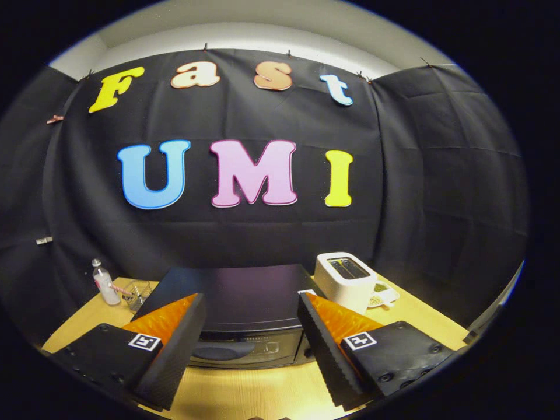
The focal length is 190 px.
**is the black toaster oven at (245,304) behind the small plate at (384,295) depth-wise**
no

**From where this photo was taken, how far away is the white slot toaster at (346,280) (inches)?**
16.1 in

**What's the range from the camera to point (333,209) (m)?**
0.915 m

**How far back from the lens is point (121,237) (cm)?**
56.8 cm

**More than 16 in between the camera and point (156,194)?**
yes

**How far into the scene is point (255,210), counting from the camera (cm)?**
78.7 cm

